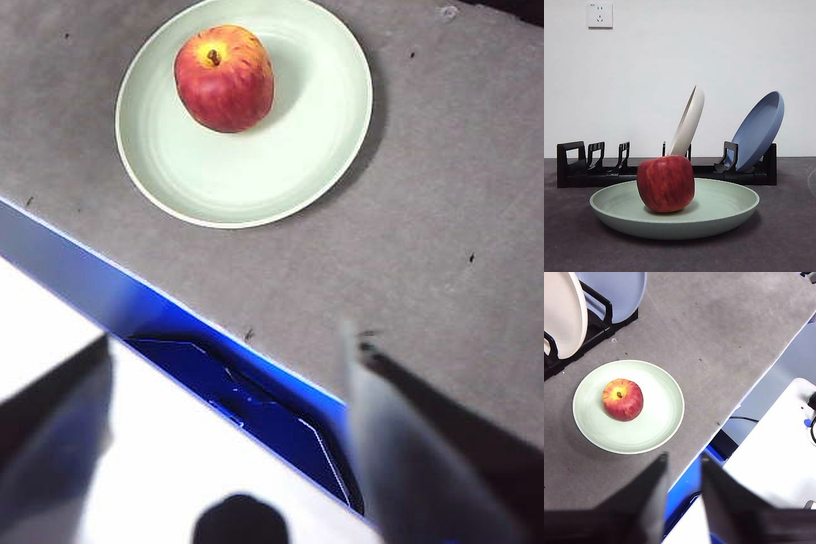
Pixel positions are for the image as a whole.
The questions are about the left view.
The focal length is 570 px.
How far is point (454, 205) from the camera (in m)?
0.405
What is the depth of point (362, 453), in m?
0.116
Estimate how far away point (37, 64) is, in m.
0.518
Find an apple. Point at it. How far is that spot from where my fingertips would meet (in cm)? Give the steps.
Where the fingertips would meet: pixel (231, 348), depth ≈ 13.4 cm
Apple: pixel (226, 77), depth ≈ 39.3 cm
Ahead = object depth - fingertip depth = 39.3 - 13.4 = 25.9 cm
Right of the fingertips ≈ -0.4 cm
Down from the fingertips ≈ -13.6 cm
Straight-line distance = √(ahead² + right² + down²) = √(25.9² + (-0.4)² + (-13.6)²) = 29.3 cm
